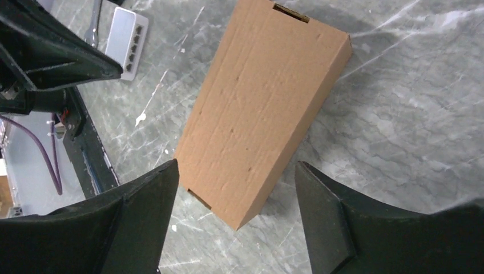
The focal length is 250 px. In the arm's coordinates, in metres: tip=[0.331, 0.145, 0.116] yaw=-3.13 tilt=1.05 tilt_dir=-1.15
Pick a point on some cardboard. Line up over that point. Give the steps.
Cardboard: pixel (283, 55)
Going straight down, the gripper lands at: (279, 162)
Offset right in the image ≈ 0.008 m
Offset up in the image ≈ 0.081 m
Image right, in the arm's axes = (cos(yaw), sin(yaw)) = (cos(-3.13), sin(-3.13)) = (-1.000, -0.012)
Image up, in the arm's axes = (-sin(yaw), cos(yaw)) = (0.012, -1.000)
Move = offset right × image right + offset up × image up = 0.008 × (-1.000, -0.012) + 0.081 × (0.012, -1.000) = (-0.007, -0.081) m
Goal = tip + move = (0.331, 0.145) + (-0.007, -0.081) = (0.324, 0.064) m
Distance to move = √((-0.007)² + (-0.081)²) = 0.081 m
Lined up already (within 0.02 m)? 0.081 ≥ 0.02, so no
